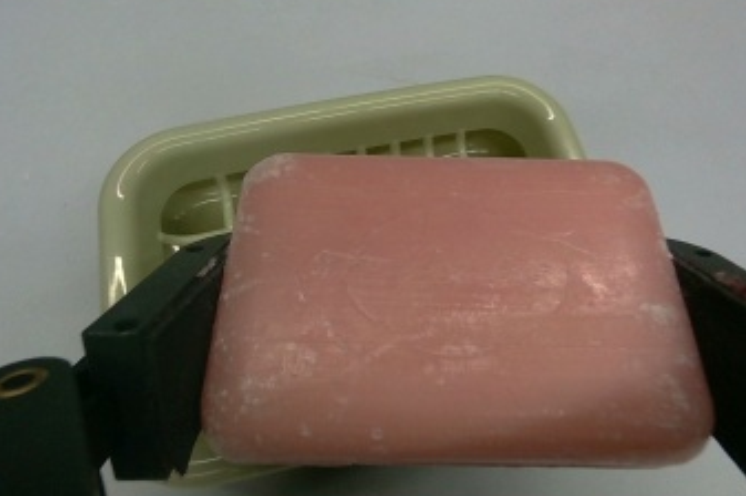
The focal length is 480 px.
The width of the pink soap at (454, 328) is 5 centimetres.
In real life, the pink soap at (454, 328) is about 7 centimetres long.
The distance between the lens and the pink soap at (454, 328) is 7 centimetres.
